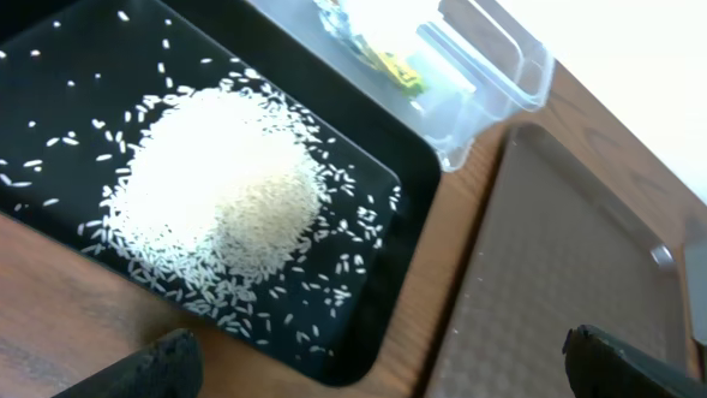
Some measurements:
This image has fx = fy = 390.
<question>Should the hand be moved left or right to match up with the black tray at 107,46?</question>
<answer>That's left.</answer>
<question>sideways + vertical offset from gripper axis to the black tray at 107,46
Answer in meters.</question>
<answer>Move the gripper 0.169 m left and 0.058 m up.</answer>
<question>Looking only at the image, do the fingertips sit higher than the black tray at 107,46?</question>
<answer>No.</answer>
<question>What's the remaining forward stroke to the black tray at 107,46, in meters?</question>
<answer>That'd be 0.188 m.</answer>
